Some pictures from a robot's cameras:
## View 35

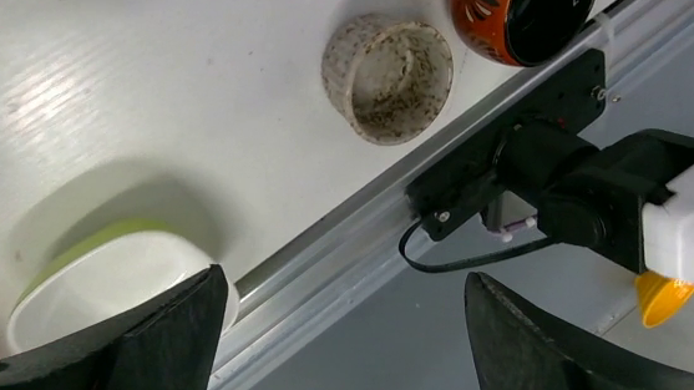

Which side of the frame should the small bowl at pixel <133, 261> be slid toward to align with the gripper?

Right.

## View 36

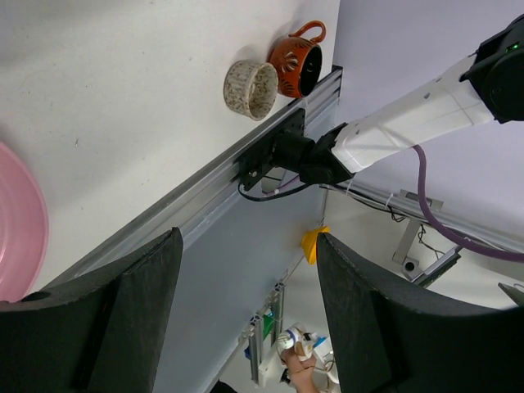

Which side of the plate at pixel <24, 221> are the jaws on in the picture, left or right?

Right.

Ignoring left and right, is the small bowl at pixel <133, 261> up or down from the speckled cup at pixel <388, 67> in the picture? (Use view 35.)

Down.

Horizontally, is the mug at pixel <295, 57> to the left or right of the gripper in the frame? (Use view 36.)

Right.

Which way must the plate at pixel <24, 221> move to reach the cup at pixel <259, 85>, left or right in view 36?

Right.

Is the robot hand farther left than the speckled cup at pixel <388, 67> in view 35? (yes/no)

Yes.

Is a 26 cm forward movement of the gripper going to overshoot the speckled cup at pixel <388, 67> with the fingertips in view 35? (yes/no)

Yes.

